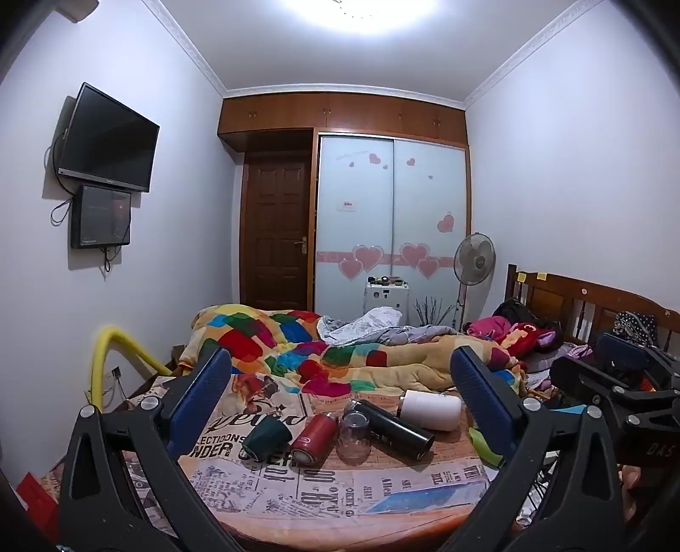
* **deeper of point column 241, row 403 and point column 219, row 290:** Point column 219, row 290
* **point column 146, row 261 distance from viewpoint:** 1.37 meters
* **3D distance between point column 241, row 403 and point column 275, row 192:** 2.66 meters
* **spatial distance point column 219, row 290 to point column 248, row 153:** 1.70 meters
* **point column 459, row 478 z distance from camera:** 0.34 meters
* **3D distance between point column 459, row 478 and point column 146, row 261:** 1.87 meters
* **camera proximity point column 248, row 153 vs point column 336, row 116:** Point column 336, row 116
